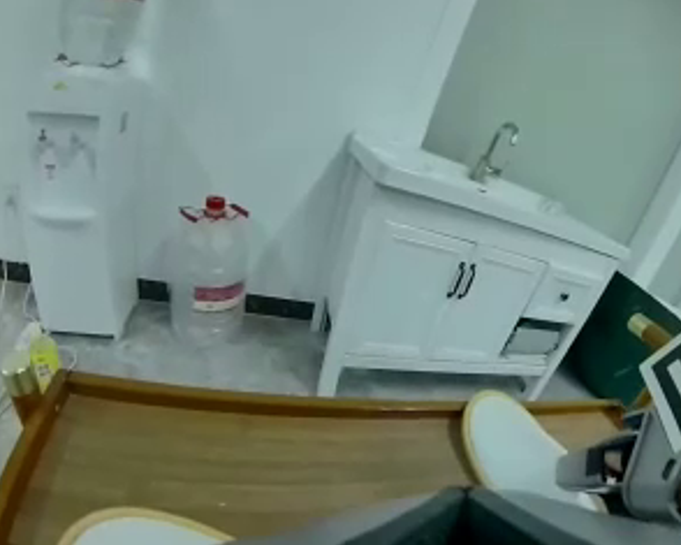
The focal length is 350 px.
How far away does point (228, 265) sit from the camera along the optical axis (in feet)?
4.080

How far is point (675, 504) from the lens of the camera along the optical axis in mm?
87

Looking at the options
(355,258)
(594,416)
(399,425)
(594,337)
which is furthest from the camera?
(594,337)

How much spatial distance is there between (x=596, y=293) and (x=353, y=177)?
1001 mm

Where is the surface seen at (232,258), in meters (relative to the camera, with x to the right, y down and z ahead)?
(-0.370, -0.050, 1.248)

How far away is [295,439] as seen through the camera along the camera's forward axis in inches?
10.43

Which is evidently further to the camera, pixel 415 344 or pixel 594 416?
pixel 415 344

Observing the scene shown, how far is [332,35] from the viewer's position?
3.648ft

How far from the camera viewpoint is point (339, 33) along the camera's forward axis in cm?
111.0

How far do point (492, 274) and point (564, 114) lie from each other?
0.974 m

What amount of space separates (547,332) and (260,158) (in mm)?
1261

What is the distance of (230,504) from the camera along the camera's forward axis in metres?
0.208

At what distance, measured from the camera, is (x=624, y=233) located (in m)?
1.653

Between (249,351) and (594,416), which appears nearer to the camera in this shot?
(594,416)

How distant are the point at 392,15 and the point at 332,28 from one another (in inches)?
8.17

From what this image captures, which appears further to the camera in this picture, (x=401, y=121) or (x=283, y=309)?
(x=283, y=309)

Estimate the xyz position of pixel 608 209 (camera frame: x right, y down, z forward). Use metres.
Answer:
(1.464, -0.405, 1.573)

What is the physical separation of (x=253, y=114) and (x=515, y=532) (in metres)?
1.352

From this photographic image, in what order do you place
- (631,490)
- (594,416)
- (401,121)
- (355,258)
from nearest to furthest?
(631,490), (594,416), (355,258), (401,121)

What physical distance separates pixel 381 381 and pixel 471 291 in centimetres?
51.7

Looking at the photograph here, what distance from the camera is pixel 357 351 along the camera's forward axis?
3.613 ft

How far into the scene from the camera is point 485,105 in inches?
51.57

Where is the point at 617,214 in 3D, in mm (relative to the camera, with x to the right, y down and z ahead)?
(1557, -392, 1591)
